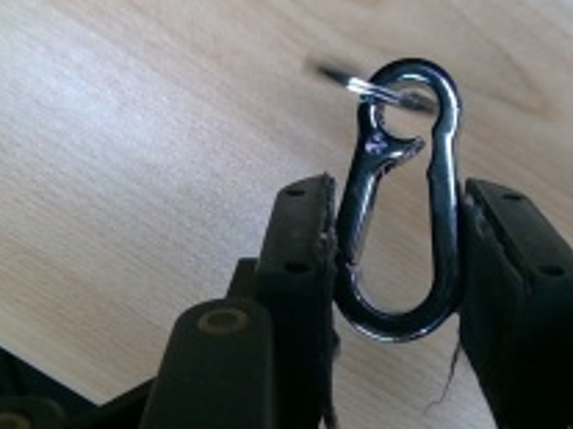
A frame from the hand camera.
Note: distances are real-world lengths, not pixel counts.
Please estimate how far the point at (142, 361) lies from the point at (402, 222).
83 millimetres.

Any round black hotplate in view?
No.

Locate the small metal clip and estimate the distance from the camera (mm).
(399, 208), 151 millimetres

